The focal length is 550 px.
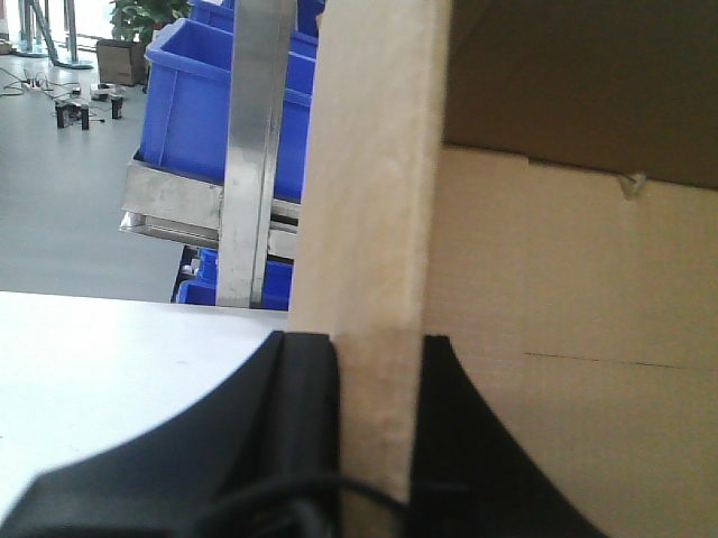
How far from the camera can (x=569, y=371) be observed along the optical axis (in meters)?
0.339

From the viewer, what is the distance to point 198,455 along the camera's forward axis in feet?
0.227

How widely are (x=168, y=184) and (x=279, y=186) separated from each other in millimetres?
151

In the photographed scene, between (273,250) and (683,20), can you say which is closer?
(683,20)

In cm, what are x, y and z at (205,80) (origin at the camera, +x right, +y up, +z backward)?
(-18.4, 21.1, -73.1)

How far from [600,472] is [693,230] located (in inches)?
6.86

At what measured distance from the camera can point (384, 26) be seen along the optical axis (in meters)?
0.111

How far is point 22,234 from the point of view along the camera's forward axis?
2.158 metres

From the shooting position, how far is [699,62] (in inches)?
9.01

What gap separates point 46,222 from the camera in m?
2.272

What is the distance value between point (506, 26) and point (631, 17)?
45 millimetres

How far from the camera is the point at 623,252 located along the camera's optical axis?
1.170 feet

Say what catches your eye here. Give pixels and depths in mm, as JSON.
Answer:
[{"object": "table", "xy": [101, 358], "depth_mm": 655}]

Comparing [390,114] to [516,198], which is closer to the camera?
[390,114]

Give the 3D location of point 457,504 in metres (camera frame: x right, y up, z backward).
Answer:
(0.013, -0.032, -0.066)

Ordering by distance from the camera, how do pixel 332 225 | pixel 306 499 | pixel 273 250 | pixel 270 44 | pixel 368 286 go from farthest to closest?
pixel 273 250
pixel 270 44
pixel 332 225
pixel 368 286
pixel 306 499

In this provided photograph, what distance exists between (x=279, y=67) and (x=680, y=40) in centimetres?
51.3

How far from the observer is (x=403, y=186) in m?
0.087
